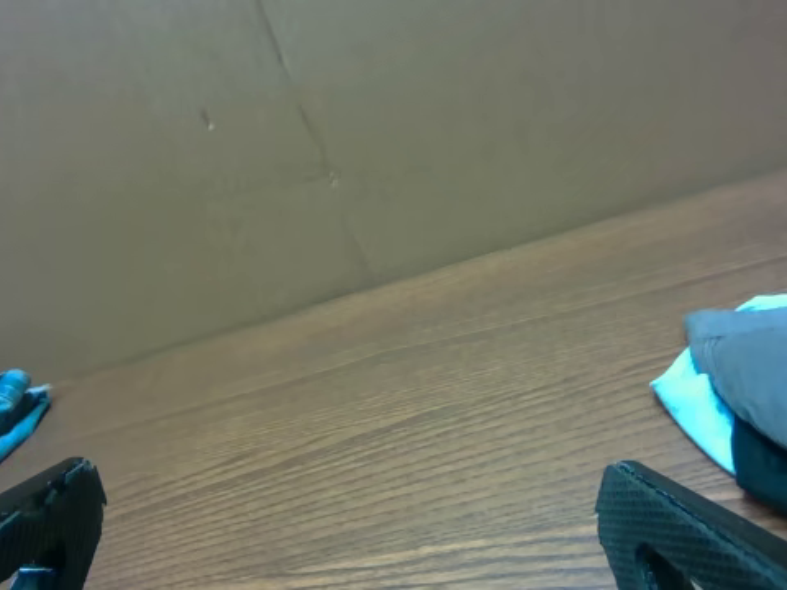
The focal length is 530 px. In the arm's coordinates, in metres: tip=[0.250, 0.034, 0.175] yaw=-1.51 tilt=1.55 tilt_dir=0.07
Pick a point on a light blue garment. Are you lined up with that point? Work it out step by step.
Light blue garment: pixel (702, 415)
Going straight down, the gripper lands: below the image
Offset right in the image ≈ 0.145 m
Offset up in the image ≈ 0.173 m
Image right, in the arm's axes = (cos(yaw), sin(yaw)) = (cos(-1.51), sin(-1.51)) = (0.061, -0.998)
Image up, in the arm's axes = (-sin(yaw), cos(yaw)) = (0.998, 0.061)
Move = offset right · image right + offset up · image up = 0.145 · (0.061, -0.998) + 0.173 · (0.998, 0.061) = (0.181, -0.134) m
Goal = tip + move = (0.250, 0.034) + (0.181, -0.134) = (0.431, -0.100) m
Length of the move = √(0.181² + (-0.134)²) = 0.225 m
Lined up (within 0.02 m)? 0.225 ≥ 0.02, so no
